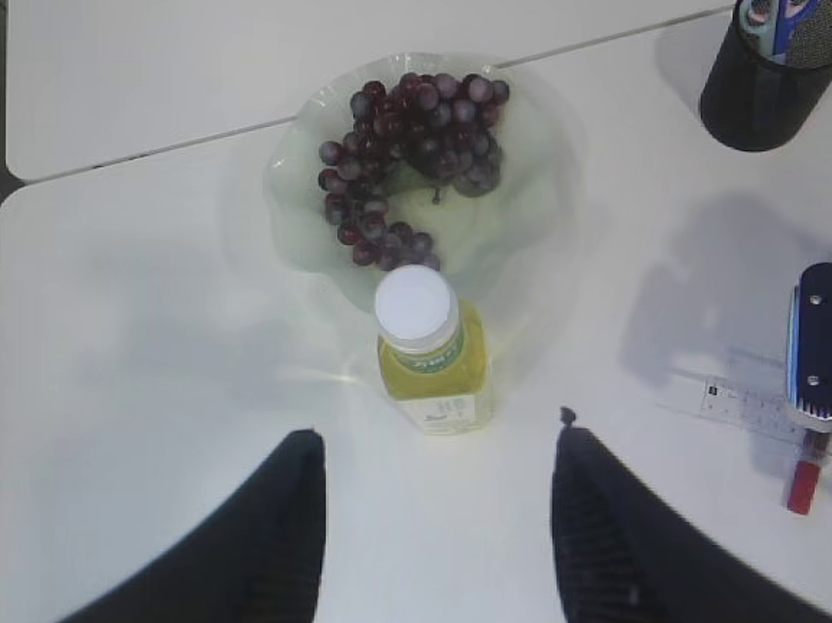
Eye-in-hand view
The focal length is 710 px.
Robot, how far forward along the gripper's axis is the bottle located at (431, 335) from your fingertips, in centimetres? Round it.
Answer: 20 cm
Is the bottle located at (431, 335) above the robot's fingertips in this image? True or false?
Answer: True
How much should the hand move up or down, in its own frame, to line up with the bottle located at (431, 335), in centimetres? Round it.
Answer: 7 cm down
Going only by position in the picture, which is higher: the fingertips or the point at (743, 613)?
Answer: The fingertips
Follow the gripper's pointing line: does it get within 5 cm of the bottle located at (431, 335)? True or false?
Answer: False
